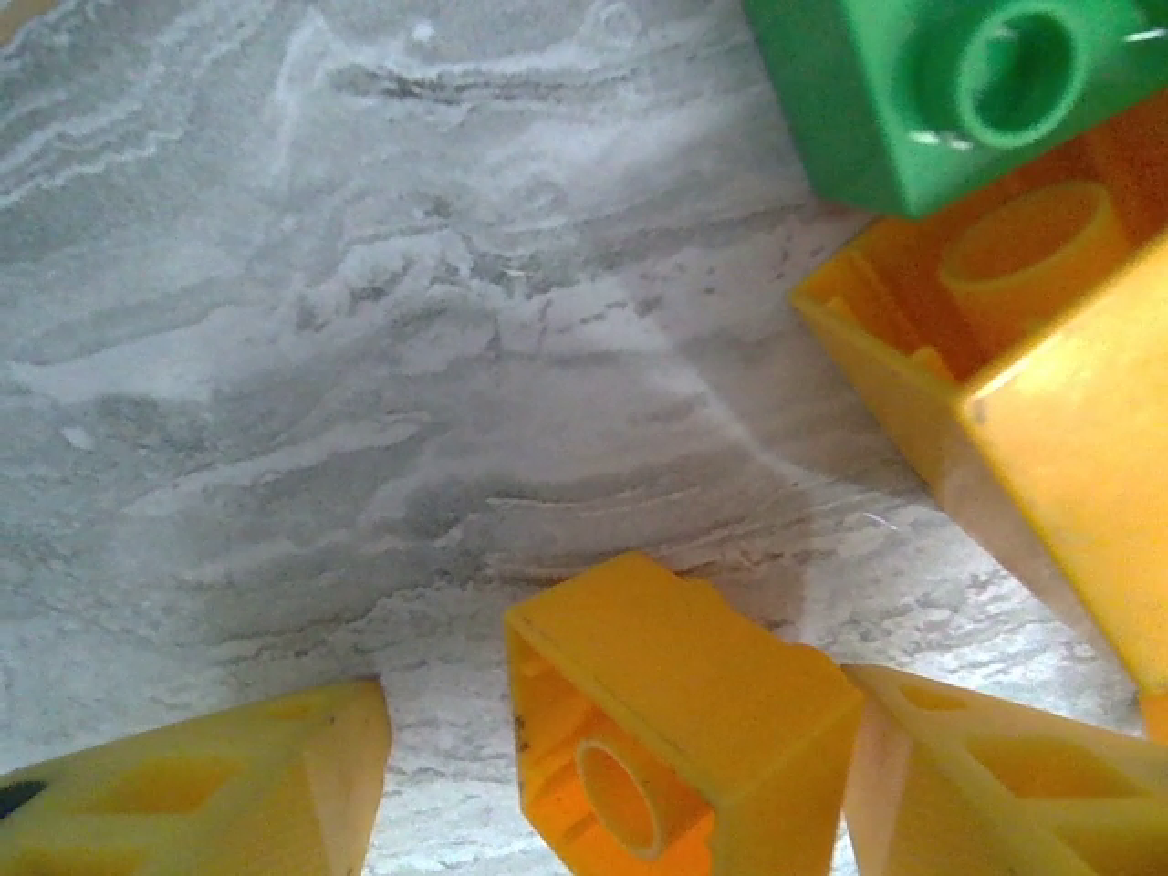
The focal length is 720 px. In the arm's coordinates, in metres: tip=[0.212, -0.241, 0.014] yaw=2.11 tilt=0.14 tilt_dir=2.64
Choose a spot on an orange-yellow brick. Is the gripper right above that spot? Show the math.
Orange-yellow brick: pixel (676, 730)
Spot straight below the gripper: (603, 708)
Error right in the image ≈ 0.003 m
Error up in the image ≈ 0.021 m, after correcting for the viewing angle (in raw pixels, the point is below the landing spot)
Image right, in the arm's axes = (cos(yaw), sin(yaw)) = (cos(2.11), sin(2.11)) = (-0.513, 0.858)
Image up, in the arm's axes = (-sin(yaw), cos(yaw)) = (-0.858, -0.513)
Move = error right × image right + error up × image up = 0.003 × (-0.513, 0.858) + 0.021 × (-0.858, -0.513) = (-0.020, -0.008) m
New position = tip + move = (0.212, -0.241) + (-0.020, -0.008) = (0.192, -0.249) m
Distance to move = √((-0.020)² + (-0.008)²) = 0.022 m
Lined up (within 0.02 m)? 0.022 ≥ 0.02, so no
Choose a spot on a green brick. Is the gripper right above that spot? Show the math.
Green brick: pixel (913, 92)
Spot straight below the gripper: (603, 708)
Error right in the image ≈ 0.020 m
Error up in the image ≈ 0.071 m
Image right, in the arm's axes = (cos(yaw), sin(yaw)) = (cos(2.11), sin(2.11)) = (-0.513, 0.858)
Image up, in the arm's axes = (-sin(yaw), cos(yaw)) = (-0.858, -0.513)
Move = error right × image right + error up × image up = 0.020 × (-0.513, 0.858) + 0.071 × (-0.858, -0.513) = (-0.071, -0.019) m
New position = tip + move = (0.212, -0.241) + (-0.071, -0.019) = (0.141, -0.260) m
Distance to move = √((-0.071)² + (-0.019)²) = 0.073 m
Lined up (within 0.02 m)? 0.073 ≥ 0.02, so no
